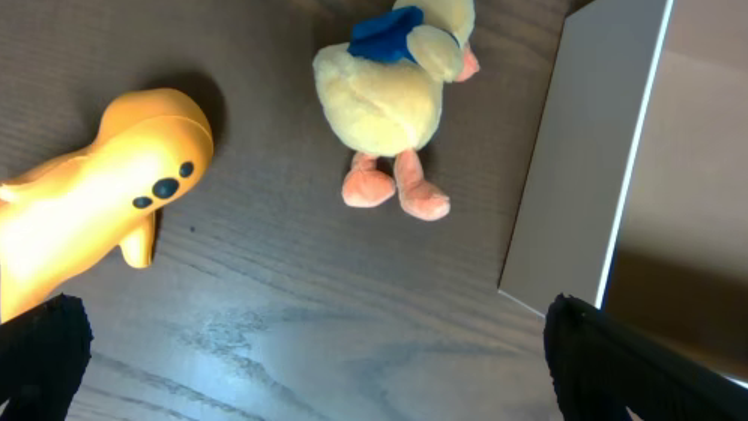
(1) If a robot misplaced the yellow plush duck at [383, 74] onto the orange toy's location, which direction in the image fixes it, right or left?
A. left B. right
Solution: B
(2) Say the orange toy is blown leftward. Does it drift toward the edge or the middle of the image?
A. the middle B. the edge
Solution: B
